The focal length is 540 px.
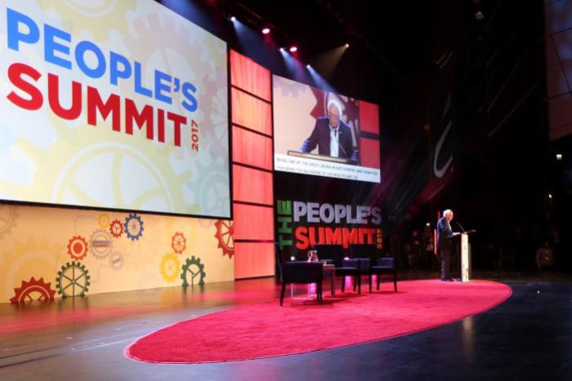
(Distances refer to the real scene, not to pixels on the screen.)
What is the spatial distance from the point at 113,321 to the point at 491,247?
13.4m

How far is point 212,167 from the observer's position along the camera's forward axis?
34.7ft

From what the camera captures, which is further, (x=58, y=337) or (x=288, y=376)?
(x=58, y=337)

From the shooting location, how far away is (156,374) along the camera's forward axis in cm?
302

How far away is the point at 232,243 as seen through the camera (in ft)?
37.9

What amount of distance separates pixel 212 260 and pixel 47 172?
434cm

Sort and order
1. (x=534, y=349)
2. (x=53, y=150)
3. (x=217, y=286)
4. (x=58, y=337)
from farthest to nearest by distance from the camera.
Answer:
1. (x=217, y=286)
2. (x=53, y=150)
3. (x=58, y=337)
4. (x=534, y=349)

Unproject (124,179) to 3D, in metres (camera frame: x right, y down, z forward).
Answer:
(-2.54, -0.18, 8.55)

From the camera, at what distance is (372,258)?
30.2 feet

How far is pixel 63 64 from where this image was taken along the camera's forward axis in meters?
7.69

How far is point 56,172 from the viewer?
749cm

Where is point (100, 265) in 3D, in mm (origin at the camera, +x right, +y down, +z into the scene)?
(-2942, 1195, 8648)

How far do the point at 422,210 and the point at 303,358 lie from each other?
1607 centimetres

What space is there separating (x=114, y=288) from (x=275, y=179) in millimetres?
5618

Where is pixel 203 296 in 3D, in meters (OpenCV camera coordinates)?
(-1.20, 1.54, 7.88)

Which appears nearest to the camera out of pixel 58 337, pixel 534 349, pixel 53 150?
pixel 534 349

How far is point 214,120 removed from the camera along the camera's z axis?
10.8m

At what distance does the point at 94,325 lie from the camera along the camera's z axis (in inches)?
198

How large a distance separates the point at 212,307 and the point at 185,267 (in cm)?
405

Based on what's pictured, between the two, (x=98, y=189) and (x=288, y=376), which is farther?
(x=98, y=189)

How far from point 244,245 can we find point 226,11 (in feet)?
16.8

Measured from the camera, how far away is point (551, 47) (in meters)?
11.8

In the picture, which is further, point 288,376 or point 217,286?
point 217,286
